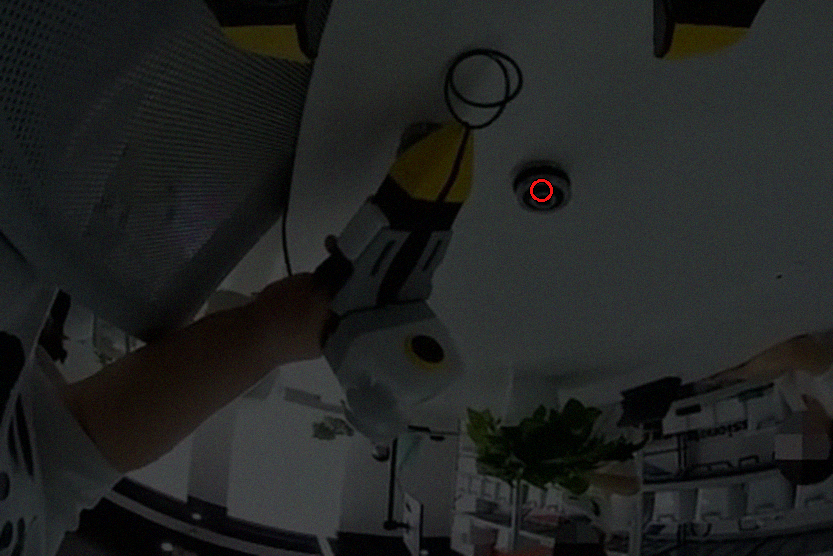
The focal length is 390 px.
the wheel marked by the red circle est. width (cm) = 4
